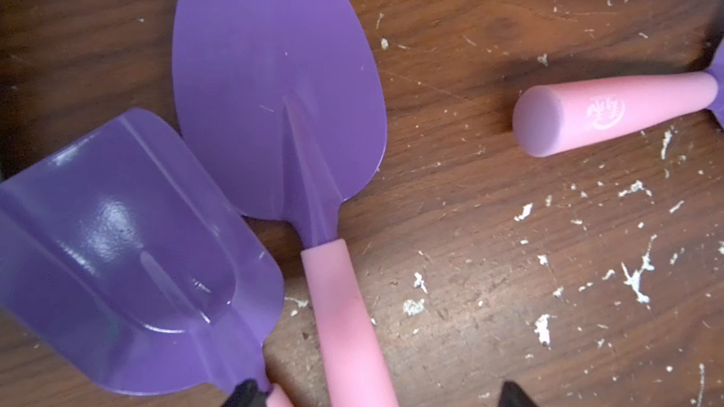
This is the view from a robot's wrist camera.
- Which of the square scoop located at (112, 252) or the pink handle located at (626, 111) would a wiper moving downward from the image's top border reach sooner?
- The pink handle.
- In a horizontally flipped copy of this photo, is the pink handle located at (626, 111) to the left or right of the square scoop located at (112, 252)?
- Left.
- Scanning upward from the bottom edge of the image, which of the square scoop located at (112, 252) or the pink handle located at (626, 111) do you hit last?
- The pink handle.
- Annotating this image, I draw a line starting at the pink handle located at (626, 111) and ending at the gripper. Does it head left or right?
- Left.
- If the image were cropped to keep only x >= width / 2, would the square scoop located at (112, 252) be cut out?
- Yes.
